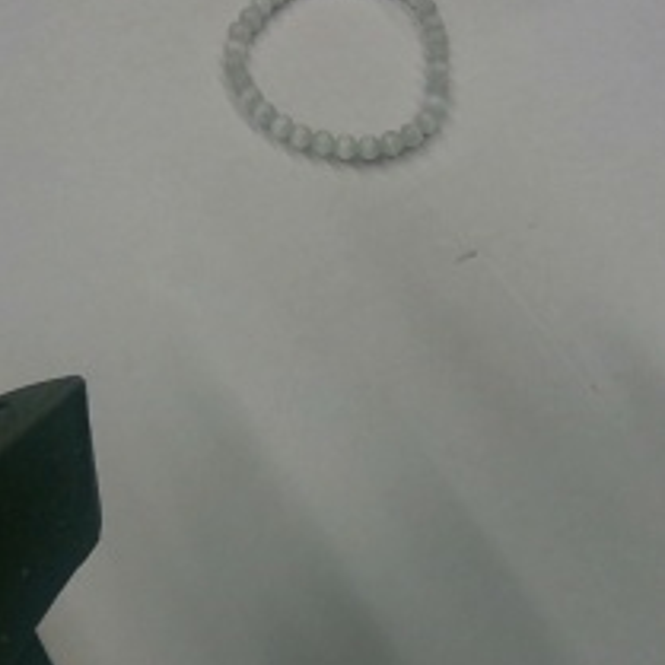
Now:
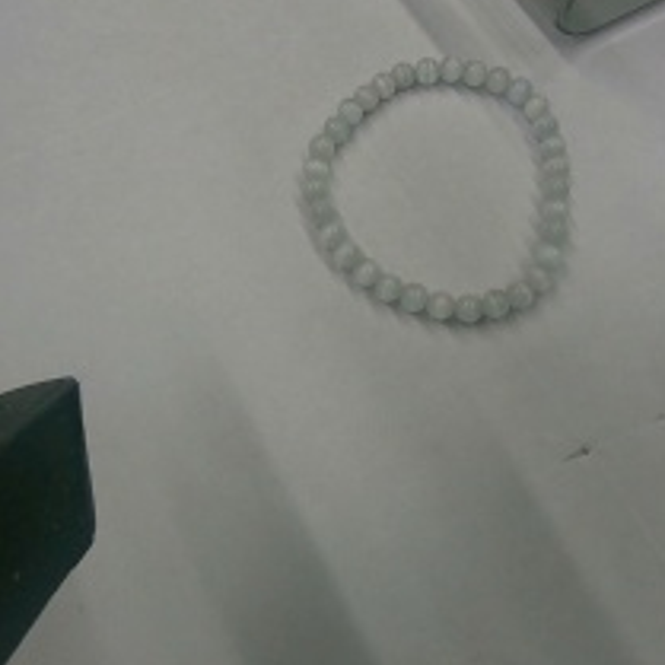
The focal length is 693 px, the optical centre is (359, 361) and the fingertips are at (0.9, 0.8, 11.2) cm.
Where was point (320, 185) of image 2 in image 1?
[239, 60]
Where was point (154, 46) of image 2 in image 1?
out of view
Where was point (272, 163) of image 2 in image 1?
[196, 50]
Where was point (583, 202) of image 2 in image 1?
[461, 64]
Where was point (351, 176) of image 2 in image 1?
[266, 57]
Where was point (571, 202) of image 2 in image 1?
[450, 64]
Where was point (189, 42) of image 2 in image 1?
out of view
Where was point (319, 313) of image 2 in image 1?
[244, 160]
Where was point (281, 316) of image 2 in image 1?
[211, 165]
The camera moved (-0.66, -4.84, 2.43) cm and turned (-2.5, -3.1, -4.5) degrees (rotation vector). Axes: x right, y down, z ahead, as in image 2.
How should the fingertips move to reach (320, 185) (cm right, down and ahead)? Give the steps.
Same point in image 1: (239, 60)
Lens distortion: small
Without the rotation = (239, 60) rotated by (2.5, 3.1, 4.5) degrees = (301, 18)
Parallax in y = 18 − 185 = -167 px
Pixels from centre = 18 − 361 = -343 px
Depth = (focal length × move down − pixels from centre × move ahead) / parallax = (693 × (-4.84) − (-343) × 2.43) / (-167) = (-3354.12 − (-833.49)) / (-167) = -2520.63 / (-167) = 15.1 cm
Right of the camera = (x − centre x) × depth / focal length = (320 − 359) × 15.1 / 693 = -0.8 cm
Down from the camera = (y − centre y) × depth / focal length = (185 − 361) × 15.1 / 693 = -3.8 cm
From the fingertips = (right, down, depth) − fingertips = (-0.8, -3.8, 15.1) − (0.9, 0.8, 11.2) = (-1.7, -4.6, 3.9) cm
Between the fingers? no
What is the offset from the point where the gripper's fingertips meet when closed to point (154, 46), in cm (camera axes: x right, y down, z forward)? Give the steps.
Same point in image 1: out of view, so can't triangulate
Depth ≈ 16.9 cm
Right of the camera = (x − centre x) × depth / focal length = (154 − 359) × 16.9 / 693 = -5.0 cm
Down from the camera = (y − centre y) × depth / focal length = (46 − 361) × 16.9 / 693 = -7.7 cm
From the fingertips = (right, down, depth) − fingertips = (-5.0, -7.7, 16.9) − (0.9, 0.8, 11.2) = (-5.9, -8.5, 5.7) cm
Between the fingers? no
